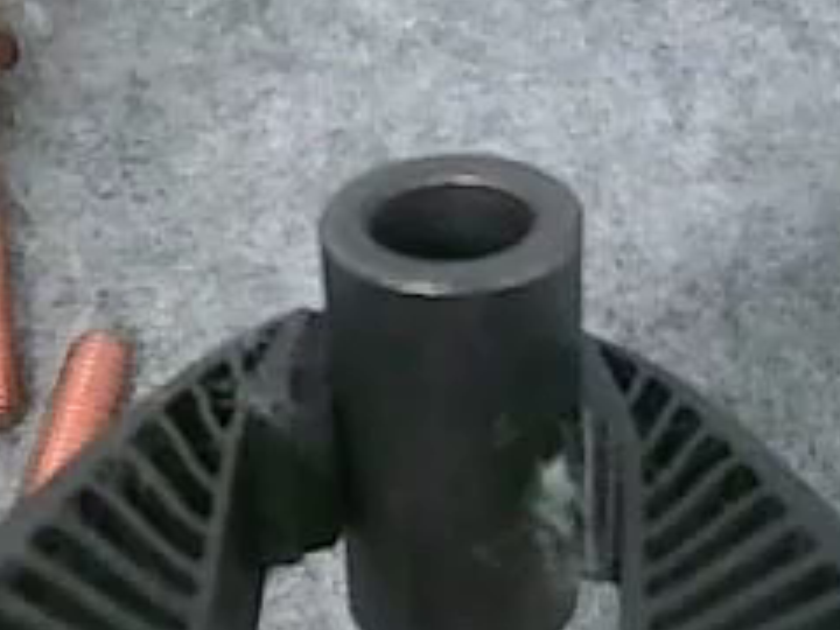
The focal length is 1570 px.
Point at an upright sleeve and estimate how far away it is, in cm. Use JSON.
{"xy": [453, 351], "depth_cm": 11.3}
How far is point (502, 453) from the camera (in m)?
0.118
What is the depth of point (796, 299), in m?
0.255
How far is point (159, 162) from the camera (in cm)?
26.9
